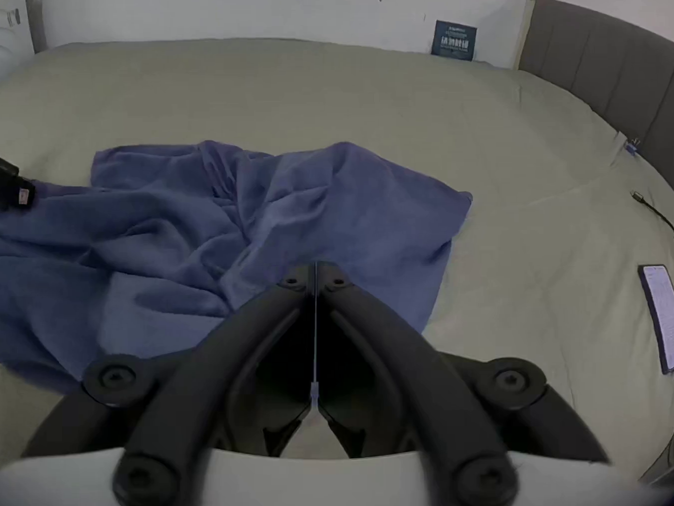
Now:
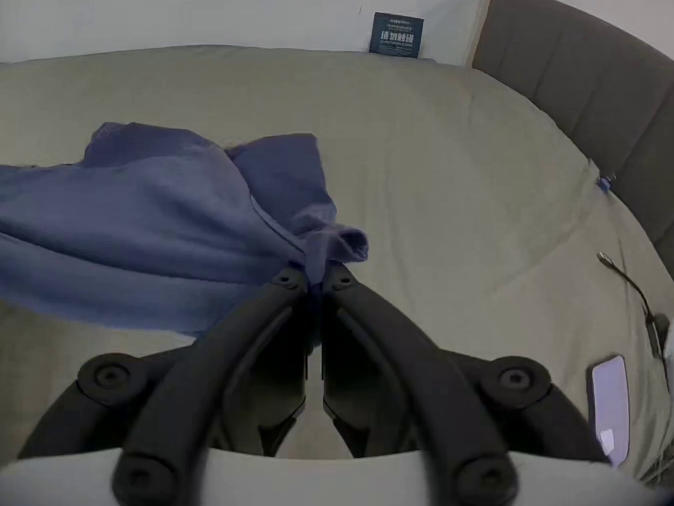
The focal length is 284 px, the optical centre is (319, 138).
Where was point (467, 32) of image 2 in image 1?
[513, 40]
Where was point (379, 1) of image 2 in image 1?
[438, 9]
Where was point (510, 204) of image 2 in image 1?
[557, 149]
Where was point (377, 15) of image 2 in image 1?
[438, 23]
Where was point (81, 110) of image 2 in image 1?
[196, 71]
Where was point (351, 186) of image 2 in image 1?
[443, 124]
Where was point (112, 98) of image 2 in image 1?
[224, 65]
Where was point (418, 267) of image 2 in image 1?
[500, 171]
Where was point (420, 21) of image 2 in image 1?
[474, 29]
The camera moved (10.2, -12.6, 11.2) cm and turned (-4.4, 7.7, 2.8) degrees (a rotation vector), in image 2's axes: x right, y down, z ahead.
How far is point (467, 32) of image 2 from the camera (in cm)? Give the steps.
Same point in image 1: (513, 40)
Lens distortion: too large to triangulate
Depth by eye ≈ 88.1 cm
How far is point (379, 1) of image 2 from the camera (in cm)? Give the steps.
Same point in image 1: (438, 9)
Lens distortion: too large to triangulate
Depth by eye ≈ 81.2 cm
